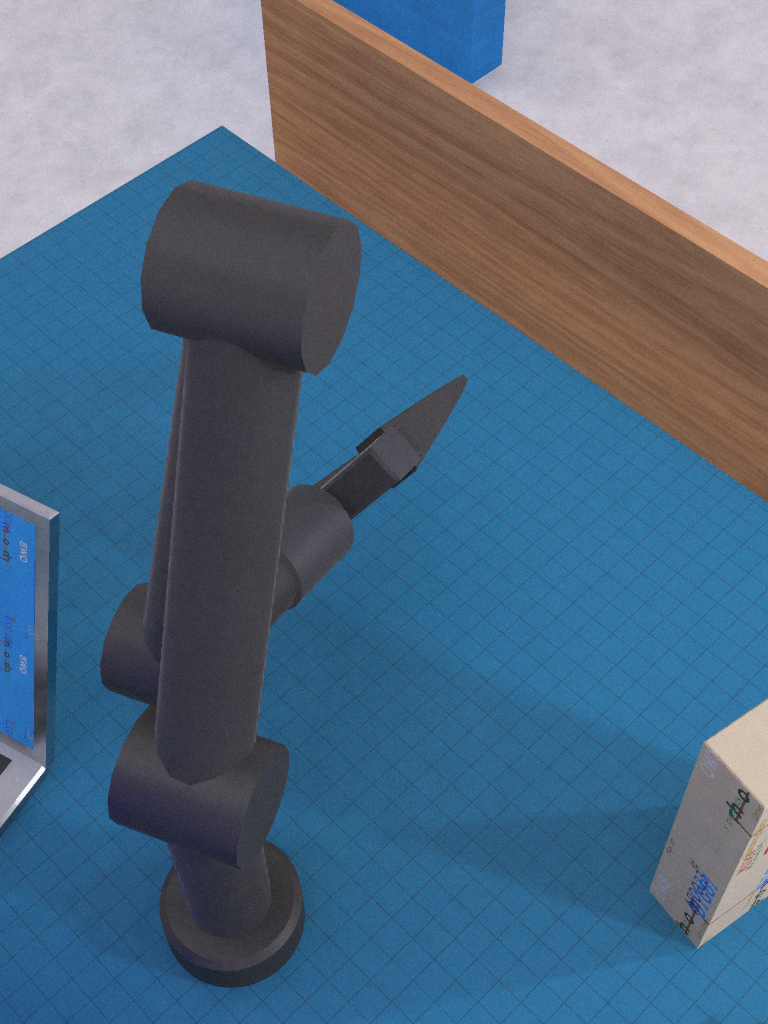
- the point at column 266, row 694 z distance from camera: 34 inches.
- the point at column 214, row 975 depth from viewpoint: 29 inches.
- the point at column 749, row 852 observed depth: 27 inches.
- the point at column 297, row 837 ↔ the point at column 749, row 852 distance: 10 inches.
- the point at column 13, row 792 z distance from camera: 32 inches.
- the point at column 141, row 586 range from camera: 28 inches.
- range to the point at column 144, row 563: 37 inches.
